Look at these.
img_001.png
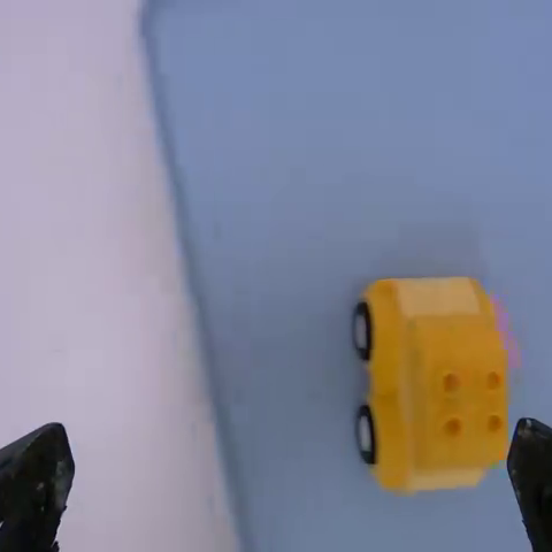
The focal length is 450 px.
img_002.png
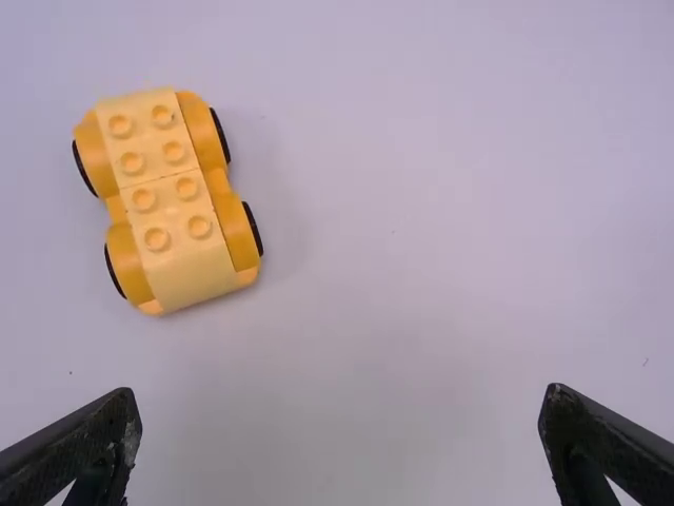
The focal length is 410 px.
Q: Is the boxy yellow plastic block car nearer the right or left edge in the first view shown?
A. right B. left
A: A. right
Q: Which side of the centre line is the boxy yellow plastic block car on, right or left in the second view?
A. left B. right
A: A. left
